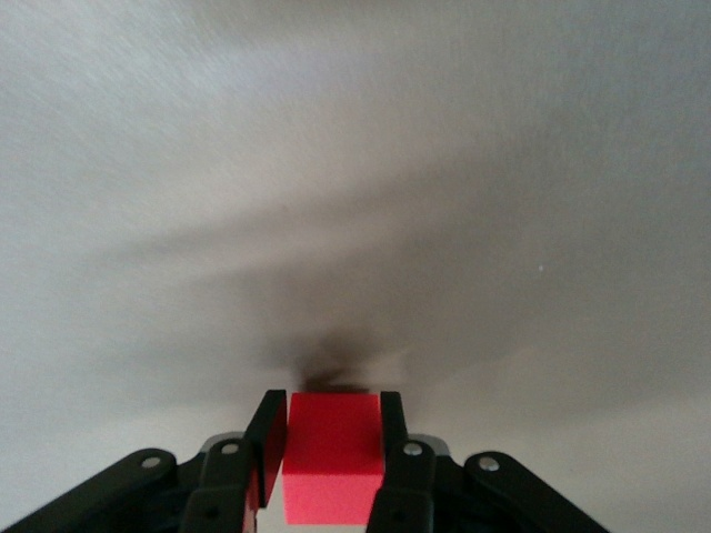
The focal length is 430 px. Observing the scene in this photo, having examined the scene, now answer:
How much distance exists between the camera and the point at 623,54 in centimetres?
10.8

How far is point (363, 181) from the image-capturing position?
12.5 cm

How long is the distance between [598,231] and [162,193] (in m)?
0.134

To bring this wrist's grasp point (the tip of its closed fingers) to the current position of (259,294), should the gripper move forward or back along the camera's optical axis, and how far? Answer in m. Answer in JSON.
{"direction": "back", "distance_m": 0.019}

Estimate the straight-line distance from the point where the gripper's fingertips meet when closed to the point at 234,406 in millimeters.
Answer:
42

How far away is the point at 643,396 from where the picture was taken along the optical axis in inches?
7.01

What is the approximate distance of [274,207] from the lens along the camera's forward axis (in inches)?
5.06

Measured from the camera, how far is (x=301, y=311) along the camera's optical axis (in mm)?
150

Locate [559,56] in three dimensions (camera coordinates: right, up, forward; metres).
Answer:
(0.051, 0.054, 0.108)

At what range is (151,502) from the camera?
0.103m

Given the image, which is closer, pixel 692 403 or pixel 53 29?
pixel 53 29

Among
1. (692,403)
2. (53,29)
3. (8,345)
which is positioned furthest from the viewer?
(692,403)

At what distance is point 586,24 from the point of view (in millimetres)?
105

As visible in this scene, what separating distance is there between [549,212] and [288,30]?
90mm

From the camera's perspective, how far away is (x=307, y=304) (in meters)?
0.148

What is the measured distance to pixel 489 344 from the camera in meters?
0.160

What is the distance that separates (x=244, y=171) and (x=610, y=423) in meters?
0.183

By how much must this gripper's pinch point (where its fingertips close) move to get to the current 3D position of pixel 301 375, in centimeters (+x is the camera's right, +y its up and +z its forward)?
(-1.2, 2.2, 0.3)

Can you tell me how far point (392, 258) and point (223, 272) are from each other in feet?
0.181

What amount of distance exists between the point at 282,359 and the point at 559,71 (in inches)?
5.03

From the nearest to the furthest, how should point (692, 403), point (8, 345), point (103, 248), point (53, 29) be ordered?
point (53, 29)
point (103, 248)
point (8, 345)
point (692, 403)

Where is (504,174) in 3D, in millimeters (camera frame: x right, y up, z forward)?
(42, 28, 125)

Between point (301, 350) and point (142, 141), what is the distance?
0.284ft

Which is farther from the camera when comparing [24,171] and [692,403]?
[692,403]

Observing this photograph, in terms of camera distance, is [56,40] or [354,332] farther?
[354,332]

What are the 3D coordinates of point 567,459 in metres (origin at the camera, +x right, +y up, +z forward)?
(0.098, -0.088, 0.200)

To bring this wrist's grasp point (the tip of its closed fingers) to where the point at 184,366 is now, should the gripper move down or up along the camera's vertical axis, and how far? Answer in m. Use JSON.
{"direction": "up", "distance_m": 0.026}
